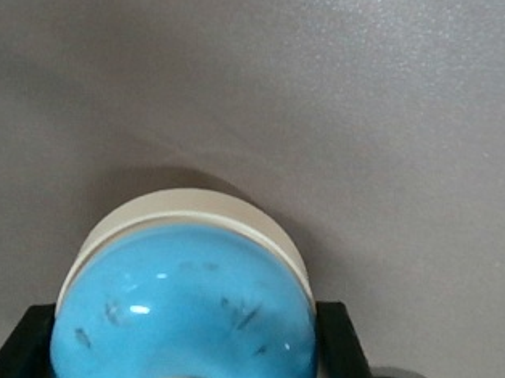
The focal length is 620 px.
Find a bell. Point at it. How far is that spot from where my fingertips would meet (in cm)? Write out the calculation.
Where the fingertips would meet: at (186, 328), depth ≈ 16.4 cm
Bell: at (185, 354), depth ≈ 12.0 cm
Forward = object depth − fingertip depth = 12.0 − 16.4 = -4.4 cm
Right of the fingertips ≈ 0.3 cm
Down from the fingertips ≈ -1.1 cm
Total distance = √(forward² + right² + down²) = √((-4.4)² + 0.3² + (-1.1)²) = 4.5 cm
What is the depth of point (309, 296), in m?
0.142
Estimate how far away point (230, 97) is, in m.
0.160
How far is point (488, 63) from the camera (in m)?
0.160
